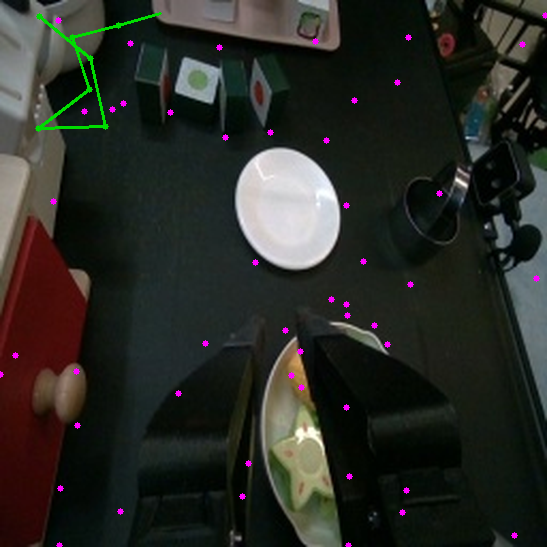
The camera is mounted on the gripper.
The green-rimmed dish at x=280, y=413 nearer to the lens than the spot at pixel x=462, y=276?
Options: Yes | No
Yes
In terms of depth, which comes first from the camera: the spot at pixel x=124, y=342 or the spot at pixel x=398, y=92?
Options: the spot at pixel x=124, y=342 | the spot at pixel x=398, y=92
the spot at pixel x=124, y=342
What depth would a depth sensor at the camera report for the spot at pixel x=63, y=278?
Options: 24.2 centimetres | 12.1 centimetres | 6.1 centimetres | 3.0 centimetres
24.2 centimetres
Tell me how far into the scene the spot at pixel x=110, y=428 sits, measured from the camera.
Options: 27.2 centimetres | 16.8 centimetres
27.2 centimetres
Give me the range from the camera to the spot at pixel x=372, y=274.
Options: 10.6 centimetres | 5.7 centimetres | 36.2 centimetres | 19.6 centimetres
36.2 centimetres
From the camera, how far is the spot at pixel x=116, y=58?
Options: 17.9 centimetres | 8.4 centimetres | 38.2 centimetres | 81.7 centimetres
38.2 centimetres
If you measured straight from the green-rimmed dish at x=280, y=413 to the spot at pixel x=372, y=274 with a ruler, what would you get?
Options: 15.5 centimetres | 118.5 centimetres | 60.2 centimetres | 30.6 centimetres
15.5 centimetres
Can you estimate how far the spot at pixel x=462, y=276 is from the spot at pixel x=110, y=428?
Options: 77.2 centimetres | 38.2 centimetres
38.2 centimetres
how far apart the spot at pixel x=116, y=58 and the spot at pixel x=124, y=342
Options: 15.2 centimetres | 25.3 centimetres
25.3 centimetres
